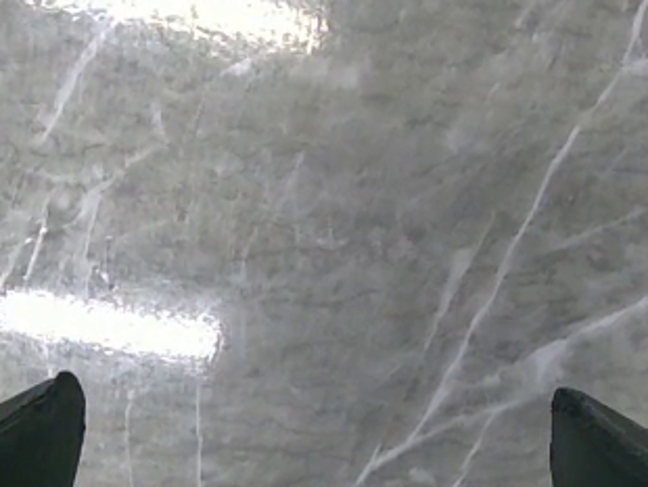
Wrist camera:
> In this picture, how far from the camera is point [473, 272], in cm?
Approximately 25.6 centimeters
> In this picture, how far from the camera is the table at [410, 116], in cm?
Approximately 24.8 centimeters
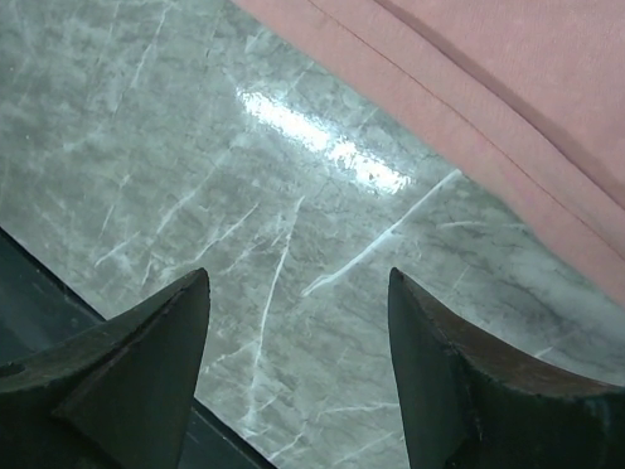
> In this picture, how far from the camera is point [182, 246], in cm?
Approximately 27.5 centimeters
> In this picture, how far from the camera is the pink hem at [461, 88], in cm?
Approximately 18.6 centimeters
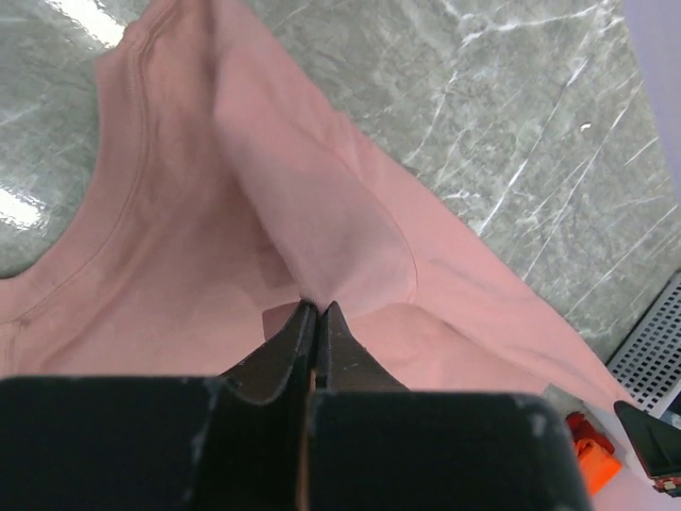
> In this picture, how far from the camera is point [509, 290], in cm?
Approximately 44.7 centimeters
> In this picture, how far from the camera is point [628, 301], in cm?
Approximately 63.8 centimeters
